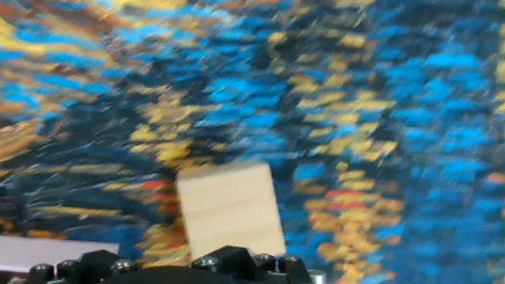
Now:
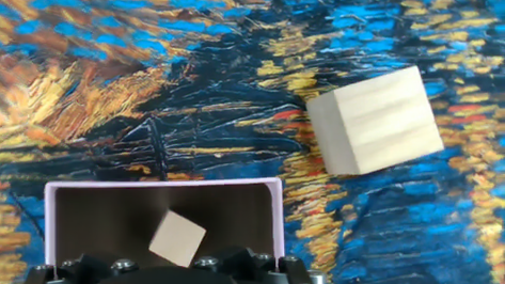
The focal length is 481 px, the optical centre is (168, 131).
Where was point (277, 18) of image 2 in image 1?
[157, 82]
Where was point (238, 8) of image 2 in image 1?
[117, 68]
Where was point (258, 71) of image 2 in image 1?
[133, 135]
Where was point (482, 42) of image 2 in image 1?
[375, 125]
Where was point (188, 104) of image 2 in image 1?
[58, 161]
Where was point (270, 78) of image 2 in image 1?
[144, 144]
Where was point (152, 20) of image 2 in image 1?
[26, 73]
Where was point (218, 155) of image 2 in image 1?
[84, 216]
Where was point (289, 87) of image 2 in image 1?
[159, 158]
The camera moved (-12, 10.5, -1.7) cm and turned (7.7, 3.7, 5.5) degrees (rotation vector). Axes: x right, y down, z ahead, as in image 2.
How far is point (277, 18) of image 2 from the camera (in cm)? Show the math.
In image 1: (157, 82)
Lens distortion: small
Without the rotation = (157, 82) rotated by (-7.7, -3.7, -5.5) degrees = (124, 149)
Shift in x = 124 − 277 = -153 px
Pixels from centre = 124 − 168 = -44 px
Depth = (focal length × move right − pixels from centre × move ahead) / shift = (481 × (-12) − (-44) × (-1.7)) / (-153) = (-5772 − 74.8) / (-153) = -5846.8 / (-153) = 38.2 cm
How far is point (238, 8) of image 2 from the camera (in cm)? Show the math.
In image 1: (117, 68)
Lens distortion: small
Without the rotation = (117, 68) rotated by (-7.7, -3.7, -5.5) degrees = (83, 139)
Shift in x = 83 − 238 = -155 px
Pixels from centre = 83 − 168 = -85 px
Depth = (focal length × move right − pixels from centre × move ahead) / shift = (481 × (-12) − (-85) × (-1.7)) / (-155) = (-5772 − 144.5) / (-155) = -5916.5 / (-155) = 38.2 cm
